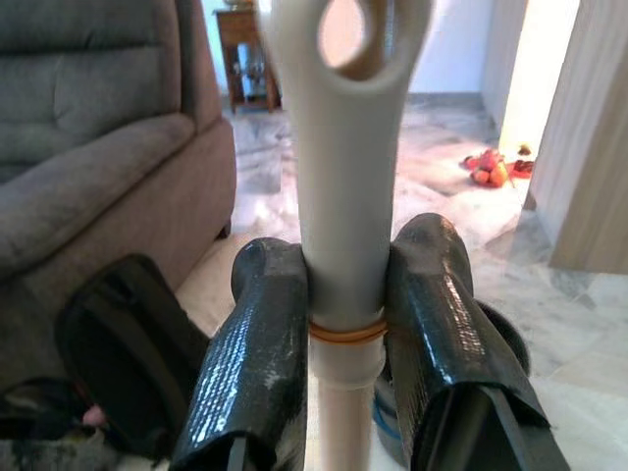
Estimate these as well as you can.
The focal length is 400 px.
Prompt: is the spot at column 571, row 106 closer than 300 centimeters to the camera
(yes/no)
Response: Yes.

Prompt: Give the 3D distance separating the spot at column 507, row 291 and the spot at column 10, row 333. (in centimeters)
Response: Just about 126.0 centimeters.

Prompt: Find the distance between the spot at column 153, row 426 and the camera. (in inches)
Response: 33.0 inches.

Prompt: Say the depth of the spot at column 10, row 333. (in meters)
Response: Roughly 0.782 meters.

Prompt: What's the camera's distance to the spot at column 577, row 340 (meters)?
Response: About 1.047 meters from the camera.

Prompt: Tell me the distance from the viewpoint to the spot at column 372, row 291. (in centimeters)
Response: Roughly 9.1 centimeters from the viewpoint.

